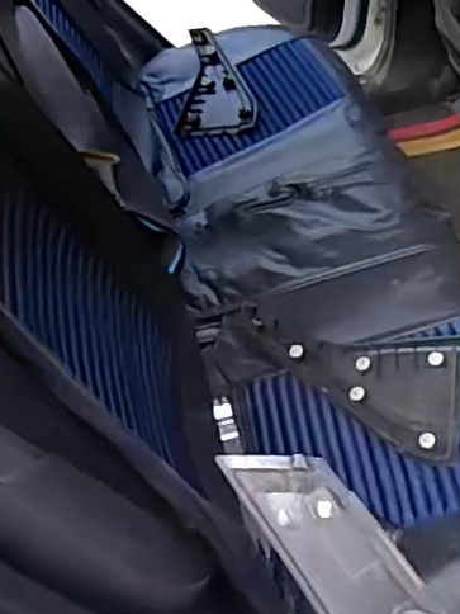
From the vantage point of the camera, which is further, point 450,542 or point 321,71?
point 321,71

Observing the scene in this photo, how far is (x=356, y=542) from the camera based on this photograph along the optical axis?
29.7 cm

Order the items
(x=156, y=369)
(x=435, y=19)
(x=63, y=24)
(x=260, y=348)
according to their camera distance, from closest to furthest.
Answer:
1. (x=156, y=369)
2. (x=260, y=348)
3. (x=63, y=24)
4. (x=435, y=19)

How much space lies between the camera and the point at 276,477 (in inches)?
11.78

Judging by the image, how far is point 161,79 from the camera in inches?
58.49

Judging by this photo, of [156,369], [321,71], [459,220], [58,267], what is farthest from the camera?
[459,220]

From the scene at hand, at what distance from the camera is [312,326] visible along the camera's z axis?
1.05 meters

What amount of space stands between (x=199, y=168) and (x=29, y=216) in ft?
2.01

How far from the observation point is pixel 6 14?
0.88 meters

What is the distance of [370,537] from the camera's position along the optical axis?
0.30 metres

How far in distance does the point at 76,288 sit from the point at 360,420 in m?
0.38

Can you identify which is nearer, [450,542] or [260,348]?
[450,542]

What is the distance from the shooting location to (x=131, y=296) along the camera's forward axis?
0.92m

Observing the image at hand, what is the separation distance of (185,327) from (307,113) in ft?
1.57

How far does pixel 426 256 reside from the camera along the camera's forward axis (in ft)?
3.45

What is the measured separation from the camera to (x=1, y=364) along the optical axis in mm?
496

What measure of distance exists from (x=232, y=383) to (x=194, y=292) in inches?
6.29

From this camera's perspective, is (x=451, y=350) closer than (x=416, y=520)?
No

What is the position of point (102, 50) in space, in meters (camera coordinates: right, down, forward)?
(-0.220, -0.446, 1.353)

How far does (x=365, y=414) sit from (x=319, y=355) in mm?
106

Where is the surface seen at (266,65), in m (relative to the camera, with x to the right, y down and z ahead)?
(0.069, -0.448, 1.420)

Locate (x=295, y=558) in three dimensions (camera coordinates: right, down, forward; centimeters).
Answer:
(2.6, 9.7, 30.0)

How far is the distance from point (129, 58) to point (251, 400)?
751 mm
